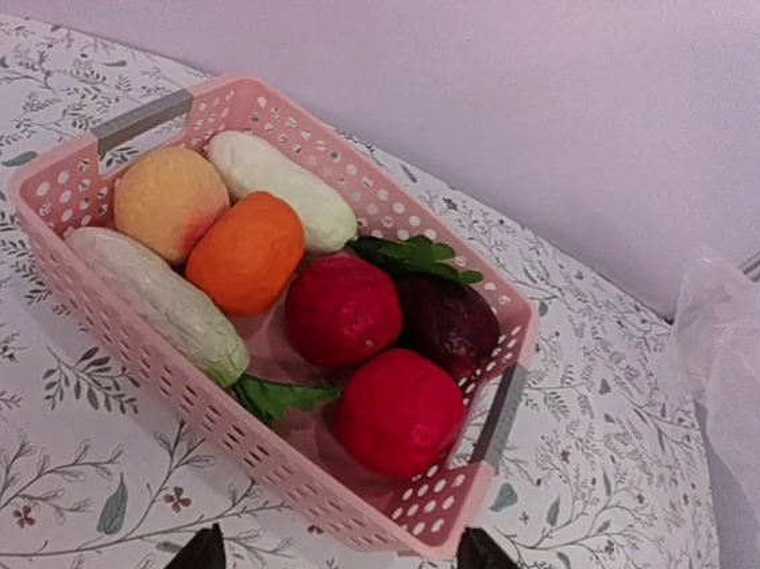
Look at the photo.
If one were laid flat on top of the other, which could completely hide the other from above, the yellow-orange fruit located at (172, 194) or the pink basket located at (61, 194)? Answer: The pink basket
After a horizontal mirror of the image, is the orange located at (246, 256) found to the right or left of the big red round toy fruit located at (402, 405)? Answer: Right
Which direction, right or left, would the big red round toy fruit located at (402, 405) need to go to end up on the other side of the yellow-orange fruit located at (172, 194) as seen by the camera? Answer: Left
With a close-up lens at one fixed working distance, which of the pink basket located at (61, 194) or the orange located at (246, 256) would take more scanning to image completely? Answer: The pink basket
